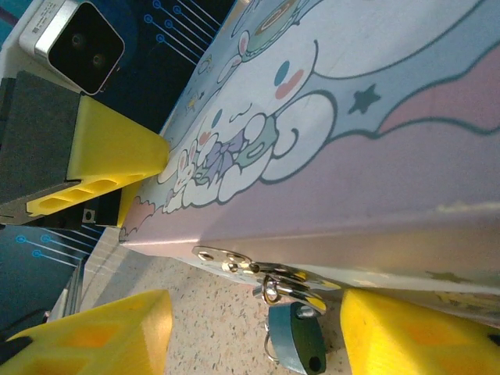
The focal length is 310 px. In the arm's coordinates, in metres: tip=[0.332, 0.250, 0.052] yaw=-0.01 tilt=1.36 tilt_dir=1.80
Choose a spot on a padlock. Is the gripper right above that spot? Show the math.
Padlock: at (301, 344)
Going straight down, the gripper lands at: (263, 307)
Offset right in the picture ≈ -0.008 m (as if seen from straight overhead; perspective puts the point's pixel right of the landing spot)
Offset up in the picture ≈ -0.003 m
Picture right, in the arm's axes = (cos(yaw), sin(yaw)) = (cos(-0.01), sin(-0.01)) = (1.000, -0.010)
Picture up, in the arm's axes = (-sin(yaw), cos(yaw)) = (0.010, 1.000)
Move = offset right × picture right + offset up × picture up = -0.008 × (1.000, -0.010) + (-0.003) × (0.010, 1.000) = (-0.008, -0.003) m
Goal = tip + move = (0.332, 0.250) + (-0.008, -0.003) = (0.324, 0.247) m
Length of the move = √((-0.008)² + (-0.003)²) = 0.009 m
Lined up (within 0.02 m)? 0.009 < 0.02, so yes
